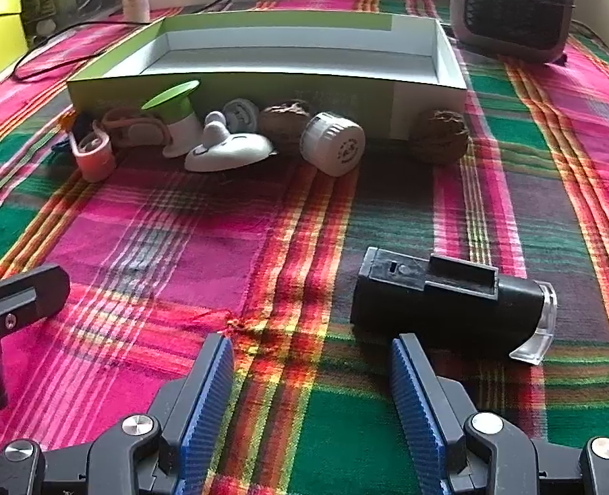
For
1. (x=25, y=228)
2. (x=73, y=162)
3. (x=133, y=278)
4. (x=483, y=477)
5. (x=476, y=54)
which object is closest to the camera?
(x=483, y=477)

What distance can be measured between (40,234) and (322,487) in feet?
0.56

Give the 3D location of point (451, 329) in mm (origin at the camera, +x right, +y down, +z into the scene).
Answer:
(45, 25, 120)

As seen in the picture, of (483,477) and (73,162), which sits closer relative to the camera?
(483,477)

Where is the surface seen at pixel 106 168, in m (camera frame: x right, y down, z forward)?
(-0.106, -0.042, 0.201)

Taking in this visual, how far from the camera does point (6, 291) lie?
11.4cm

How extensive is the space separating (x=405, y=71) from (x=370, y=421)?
0.837 feet

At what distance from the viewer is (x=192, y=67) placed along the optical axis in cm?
30.3

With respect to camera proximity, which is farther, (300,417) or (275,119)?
(275,119)

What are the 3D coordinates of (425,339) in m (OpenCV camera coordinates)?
(0.038, 0.029, 0.125)

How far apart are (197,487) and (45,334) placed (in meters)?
0.10

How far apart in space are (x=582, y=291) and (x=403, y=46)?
0.813 ft

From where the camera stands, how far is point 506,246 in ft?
0.53

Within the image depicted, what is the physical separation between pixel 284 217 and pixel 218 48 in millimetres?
234

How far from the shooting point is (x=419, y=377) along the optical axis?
0.09 metres

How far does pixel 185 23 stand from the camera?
32.2cm

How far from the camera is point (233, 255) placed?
161 mm

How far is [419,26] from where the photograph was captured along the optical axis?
290 mm

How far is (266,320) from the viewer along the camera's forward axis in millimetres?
139

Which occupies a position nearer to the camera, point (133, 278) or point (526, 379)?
point (526, 379)

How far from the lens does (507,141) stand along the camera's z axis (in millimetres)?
214

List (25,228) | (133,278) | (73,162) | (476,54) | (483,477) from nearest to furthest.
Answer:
(483,477), (133,278), (25,228), (73,162), (476,54)

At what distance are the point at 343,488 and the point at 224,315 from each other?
71 millimetres
